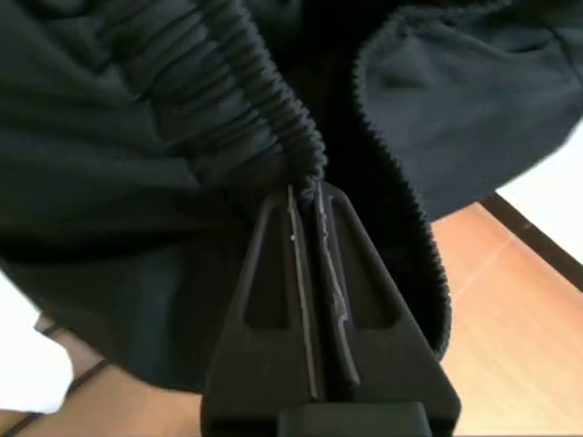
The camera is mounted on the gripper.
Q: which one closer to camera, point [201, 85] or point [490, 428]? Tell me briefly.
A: Of point [201, 85] and point [490, 428], the lower depth value goes to point [201, 85].
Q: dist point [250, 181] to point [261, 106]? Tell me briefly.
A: The straight-line distance between point [250, 181] and point [261, 106] is 2.3 cm.
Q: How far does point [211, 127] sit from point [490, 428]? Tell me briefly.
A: Point [211, 127] lies at a distance from point [490, 428] of about 132.2 cm.
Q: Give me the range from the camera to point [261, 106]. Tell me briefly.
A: In this image, the depth of point [261, 106] is roughly 11.9 cm.
